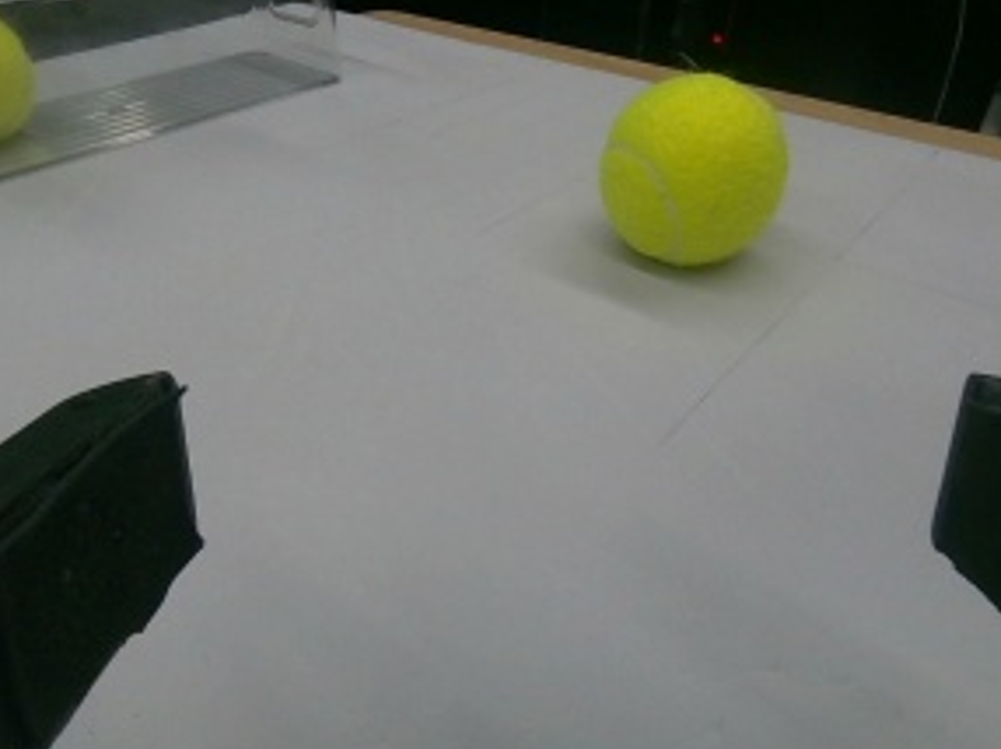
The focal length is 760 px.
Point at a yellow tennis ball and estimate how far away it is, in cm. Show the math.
Pixel: (694, 166)
Edge pixels: (693, 75), (693, 264)
Span in the image = 264 - 75 = 189 px
Physical span ≈ 6.3 cm
Distance from the camera = focal length × physical span / span in the image = 760 × 6.3 / 189 = 25.3 cm
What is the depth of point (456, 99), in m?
0.44
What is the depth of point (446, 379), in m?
0.23
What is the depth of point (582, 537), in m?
0.18
